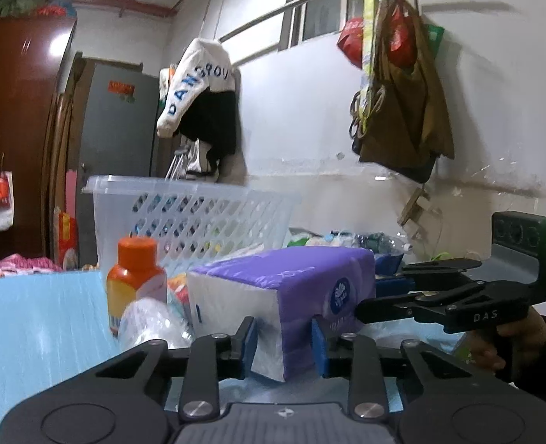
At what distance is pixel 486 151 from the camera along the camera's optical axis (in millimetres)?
707

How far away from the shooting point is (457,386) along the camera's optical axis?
0.057 metres

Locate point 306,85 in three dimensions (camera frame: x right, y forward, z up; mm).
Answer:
(150, 1262, 646)

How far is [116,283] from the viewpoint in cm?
20.2

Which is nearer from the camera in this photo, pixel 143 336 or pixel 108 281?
pixel 143 336

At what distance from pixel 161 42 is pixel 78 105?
121.4cm

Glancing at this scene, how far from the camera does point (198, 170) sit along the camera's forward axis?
1655mm

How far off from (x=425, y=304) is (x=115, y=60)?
3370 mm

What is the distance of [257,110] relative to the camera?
1.510 meters

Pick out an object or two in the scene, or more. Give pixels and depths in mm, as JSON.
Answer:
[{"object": "blue-covered desk", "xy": [41, 331], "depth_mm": 182}]

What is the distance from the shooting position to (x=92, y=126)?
2.217m

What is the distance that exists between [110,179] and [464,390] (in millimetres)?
308

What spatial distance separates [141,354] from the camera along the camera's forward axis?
3.26 inches

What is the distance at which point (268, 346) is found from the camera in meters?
0.145

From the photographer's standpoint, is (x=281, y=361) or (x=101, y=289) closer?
(x=281, y=361)

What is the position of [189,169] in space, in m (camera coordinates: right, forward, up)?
(-0.500, 1.676, 0.322)

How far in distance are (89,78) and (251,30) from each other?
1724mm

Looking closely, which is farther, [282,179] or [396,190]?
[282,179]
